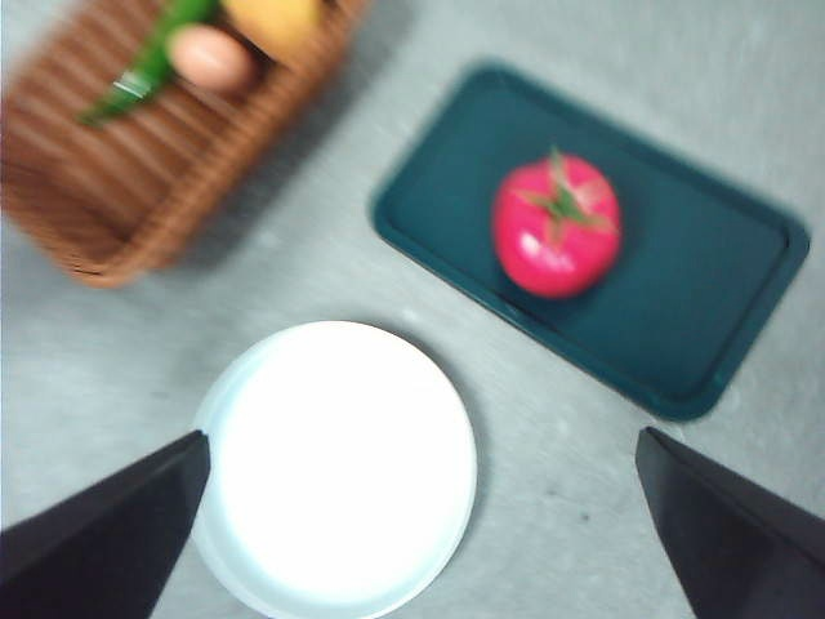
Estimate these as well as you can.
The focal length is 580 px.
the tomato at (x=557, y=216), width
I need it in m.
Approximately 0.077 meters

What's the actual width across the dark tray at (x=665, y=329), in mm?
Approximately 161 millimeters

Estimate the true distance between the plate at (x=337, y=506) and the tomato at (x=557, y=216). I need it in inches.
Approximately 9.0 inches

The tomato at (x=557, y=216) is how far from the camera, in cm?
Approximately 33.7 centimeters

